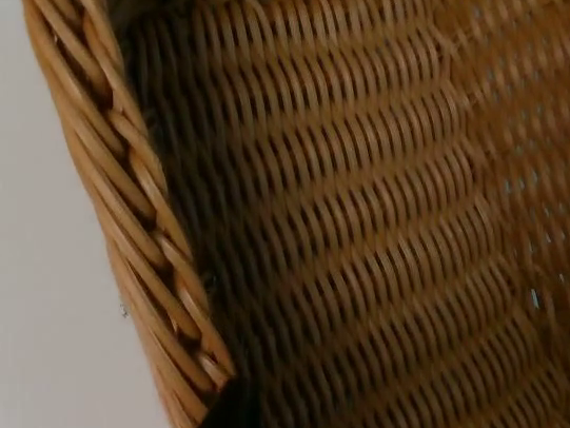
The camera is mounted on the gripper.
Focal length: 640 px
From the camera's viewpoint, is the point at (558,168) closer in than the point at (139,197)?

no

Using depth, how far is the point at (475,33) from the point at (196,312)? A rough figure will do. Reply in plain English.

It comes to 7 inches.

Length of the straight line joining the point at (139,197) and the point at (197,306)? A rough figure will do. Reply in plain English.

Close to 1 inch.

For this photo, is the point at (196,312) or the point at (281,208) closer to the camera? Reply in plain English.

Pretty sure it's the point at (196,312).

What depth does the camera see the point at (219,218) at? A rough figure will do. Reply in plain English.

Its depth is about 8 inches.

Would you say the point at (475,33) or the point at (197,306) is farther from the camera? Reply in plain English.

My answer is the point at (475,33).

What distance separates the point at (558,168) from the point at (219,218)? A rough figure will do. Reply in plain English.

Around 5 inches.

